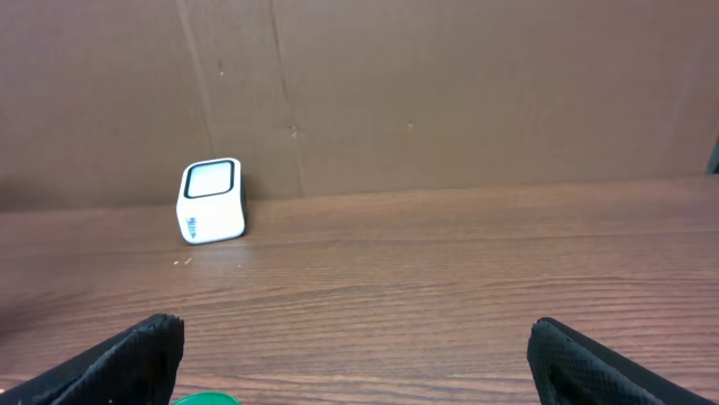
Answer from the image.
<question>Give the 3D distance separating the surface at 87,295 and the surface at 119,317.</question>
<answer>Around 9 cm</answer>
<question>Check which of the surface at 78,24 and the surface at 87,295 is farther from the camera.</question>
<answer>The surface at 78,24</answer>
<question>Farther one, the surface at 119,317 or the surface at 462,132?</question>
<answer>The surface at 462,132</answer>
